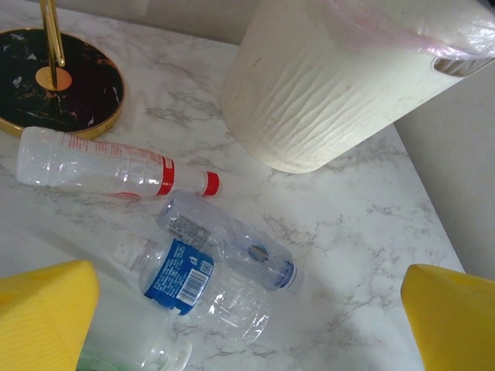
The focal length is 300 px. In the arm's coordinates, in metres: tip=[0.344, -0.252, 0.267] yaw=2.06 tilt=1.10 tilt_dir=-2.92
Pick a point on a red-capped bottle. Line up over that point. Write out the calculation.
Red-capped bottle: pixel (116, 166)
Where the gripper would land: (138, 325)
Error right in the image ≈ -0.049 m
Error up in the image ≈ 0.142 m
Image right, in the arm's axes = (cos(yaw), sin(yaw)) = (cos(2.06), sin(2.06)) = (-0.470, 0.883)
Image up, in the arm's axes = (-sin(yaw), cos(yaw)) = (-0.883, -0.470)
Move = error right · image right + error up · image up = -0.049 · (-0.470, 0.883) + 0.142 · (-0.883, -0.470) = (-0.102, -0.110) m
Goal = tip + move = (0.344, -0.252) + (-0.102, -0.110) = (0.242, -0.362) m
Length of the move = √((-0.102)² + (-0.110)²) = 0.150 m
Lined up to begin with (within 0.02 m)? 0.150 ≥ 0.02, so no
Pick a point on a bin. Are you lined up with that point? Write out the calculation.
Bin: pixel (340, 85)
Where the gripper would land: (138, 325)
Error right in the image ≈ 0.137 m
Error up in the image ≈ 0.222 m
Image right, in the arm's axes = (cos(yaw), sin(yaw)) = (cos(2.06), sin(2.06)) = (-0.470, 0.883)
Image up, in the arm's axes = (-sin(yaw), cos(yaw)) = (-0.883, -0.470)
Move = error right · image right + error up · image up = 0.137 · (-0.470, 0.883) + 0.222 · (-0.883, -0.470) = (-0.260, 0.017) m
Goal = tip + move = (0.344, -0.252) + (-0.260, 0.017) = (0.084, -0.235) m
Length of the move = √((-0.260)² + 0.017²) = 0.261 m
Lined up (within 0.02 m)? 0.261 ≥ 0.02, so no
